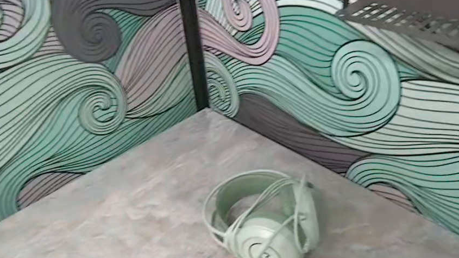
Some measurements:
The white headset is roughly 14.9 centimetres across.
